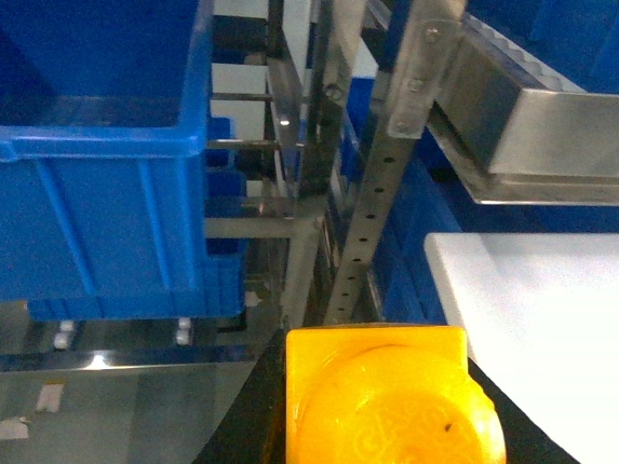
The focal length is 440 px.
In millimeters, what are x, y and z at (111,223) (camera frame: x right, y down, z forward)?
(-145, -6, 324)

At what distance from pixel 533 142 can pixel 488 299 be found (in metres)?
0.154

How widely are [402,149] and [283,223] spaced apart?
16.6cm

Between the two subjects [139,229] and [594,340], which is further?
[594,340]

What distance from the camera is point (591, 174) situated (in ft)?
1.231

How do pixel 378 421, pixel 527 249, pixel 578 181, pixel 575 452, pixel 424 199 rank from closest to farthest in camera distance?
pixel 378 421 < pixel 575 452 < pixel 578 181 < pixel 527 249 < pixel 424 199

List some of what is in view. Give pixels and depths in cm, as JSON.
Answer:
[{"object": "yellow block", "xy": [390, 423], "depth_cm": 5.9}]

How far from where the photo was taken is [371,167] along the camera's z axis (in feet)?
1.576

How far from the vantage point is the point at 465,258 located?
1.512ft

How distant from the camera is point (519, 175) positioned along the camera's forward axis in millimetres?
378

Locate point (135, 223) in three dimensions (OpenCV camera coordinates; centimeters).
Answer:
(-12.8, -0.6, 32.6)

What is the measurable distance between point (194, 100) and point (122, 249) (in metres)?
0.128

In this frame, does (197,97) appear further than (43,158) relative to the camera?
Yes

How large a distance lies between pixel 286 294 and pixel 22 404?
663 millimetres

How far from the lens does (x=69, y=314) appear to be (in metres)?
0.865

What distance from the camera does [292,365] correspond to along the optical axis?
0.234 ft

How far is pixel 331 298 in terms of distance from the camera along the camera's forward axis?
68.8cm

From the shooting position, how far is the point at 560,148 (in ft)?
1.146
